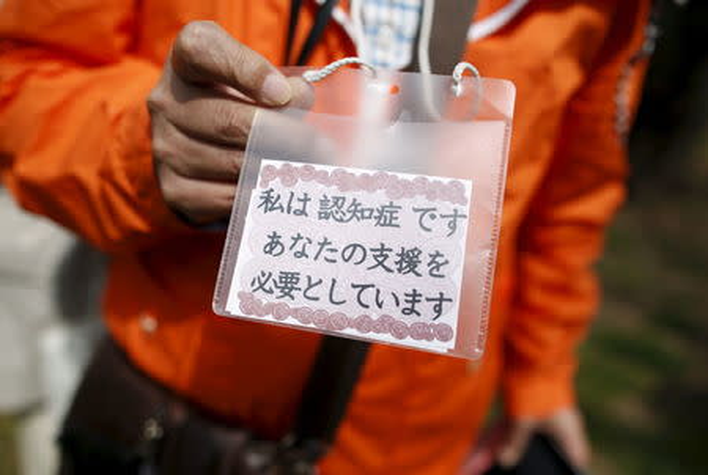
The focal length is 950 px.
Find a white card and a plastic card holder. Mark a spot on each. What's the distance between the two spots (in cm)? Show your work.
White card: at (353, 252), depth ≈ 39.9 cm
Plastic card holder: at (375, 213), depth ≈ 40.0 cm
Gap across the image ≈ 1.9 cm
Depth gap = 40.0 - 39.9 = 0.1 cm
Distance = √(gap across the image² + depth gap²) = √(1.9² + 0.1²) = 1.9 cm
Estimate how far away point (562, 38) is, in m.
0.512
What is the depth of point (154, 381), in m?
0.597
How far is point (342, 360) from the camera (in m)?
0.523
